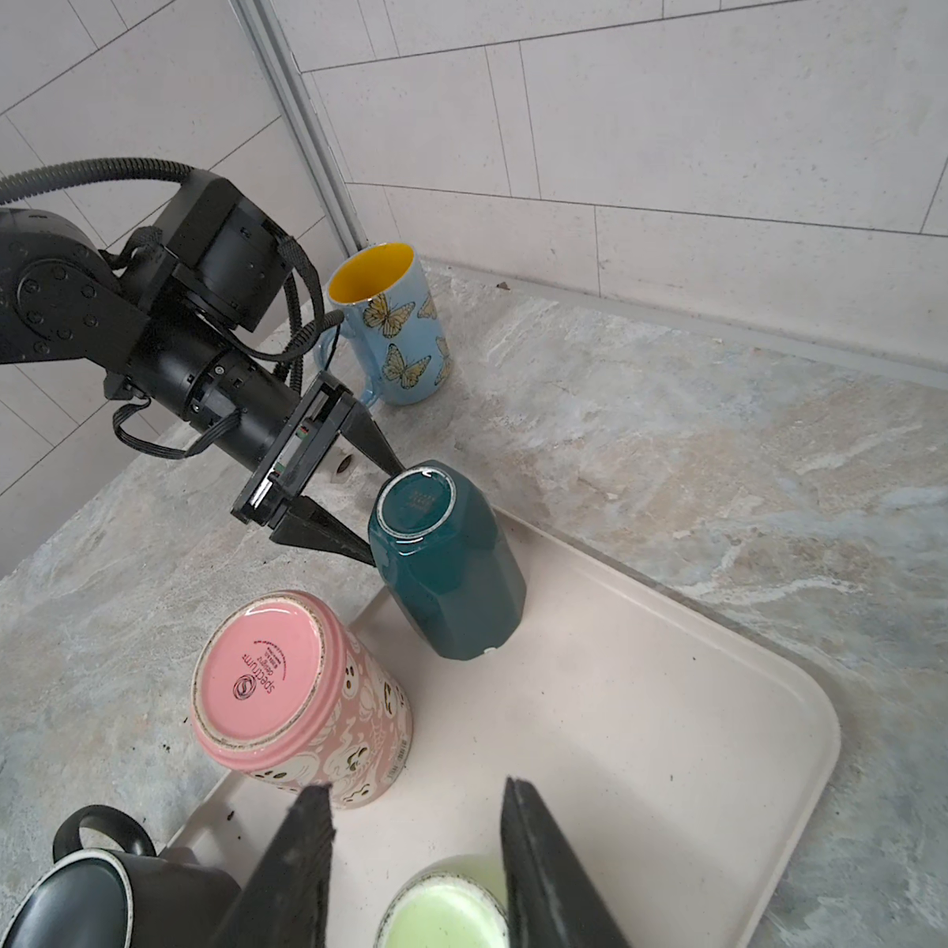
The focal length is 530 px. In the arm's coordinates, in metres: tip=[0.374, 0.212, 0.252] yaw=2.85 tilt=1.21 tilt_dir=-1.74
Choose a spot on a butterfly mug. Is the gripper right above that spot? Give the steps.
Butterfly mug: at (389, 325)
Spot straight below the gripper: (562, 937)
Error right in the picture ~ -0.061 m
Error up in the picture ~ 0.391 m
Picture right, in the arm's axes = (cos(yaw), sin(yaw)) = (cos(2.85), sin(2.85)) = (-0.958, 0.287)
Picture up, in the arm's axes = (-sin(yaw), cos(yaw)) = (-0.287, -0.958)
Move = error right * picture right + error up * picture up = -0.061 * (-0.958, 0.287) + 0.391 * (-0.287, -0.958) = (-0.054, -0.392) m
New position = tip + move = (0.374, 0.212) + (-0.054, -0.392) = (0.320, -0.180) m
Length of the move = sqrt((-0.054)**2 + (-0.392)**2) = 0.396 m
Lined up (within 0.02 m)? 0.396 >= 0.02, so no
